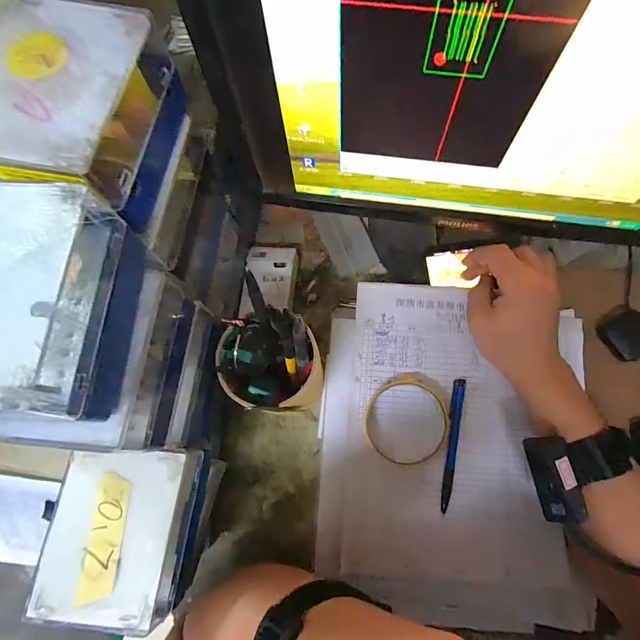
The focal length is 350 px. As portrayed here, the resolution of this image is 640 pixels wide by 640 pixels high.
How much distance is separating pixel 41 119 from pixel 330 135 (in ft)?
0.630

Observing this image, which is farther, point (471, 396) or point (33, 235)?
point (471, 396)

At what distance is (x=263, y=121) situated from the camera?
30.4 cm

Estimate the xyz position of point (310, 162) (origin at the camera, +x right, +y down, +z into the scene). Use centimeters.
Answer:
(-0.7, -14.3, 33.6)

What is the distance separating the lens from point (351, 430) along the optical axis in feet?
1.196

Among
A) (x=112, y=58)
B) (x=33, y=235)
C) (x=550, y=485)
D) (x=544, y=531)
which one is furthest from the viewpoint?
(x=544, y=531)

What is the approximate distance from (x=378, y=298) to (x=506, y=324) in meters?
0.133

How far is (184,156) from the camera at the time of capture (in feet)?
0.834

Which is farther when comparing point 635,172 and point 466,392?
point 466,392

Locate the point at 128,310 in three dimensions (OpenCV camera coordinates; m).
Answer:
(-0.105, -0.004, 0.203)

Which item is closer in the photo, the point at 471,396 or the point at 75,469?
the point at 75,469

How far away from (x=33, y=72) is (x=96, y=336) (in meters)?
0.140

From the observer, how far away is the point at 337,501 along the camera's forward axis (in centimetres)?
34.2

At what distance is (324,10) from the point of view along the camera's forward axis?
0.727ft

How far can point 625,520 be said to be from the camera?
27.5cm

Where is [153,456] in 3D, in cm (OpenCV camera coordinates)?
(-11.1, 9.2, 23.7)

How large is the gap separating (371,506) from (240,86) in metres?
0.376

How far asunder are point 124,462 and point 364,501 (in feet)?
0.714

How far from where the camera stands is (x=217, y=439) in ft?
1.222

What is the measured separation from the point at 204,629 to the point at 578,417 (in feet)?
1.110

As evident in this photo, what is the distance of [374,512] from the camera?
332mm

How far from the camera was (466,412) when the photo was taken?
1.173 feet

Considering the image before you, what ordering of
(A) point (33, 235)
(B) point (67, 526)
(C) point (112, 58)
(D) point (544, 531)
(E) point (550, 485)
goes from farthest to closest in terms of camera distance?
(D) point (544, 531) → (E) point (550, 485) → (B) point (67, 526) → (C) point (112, 58) → (A) point (33, 235)
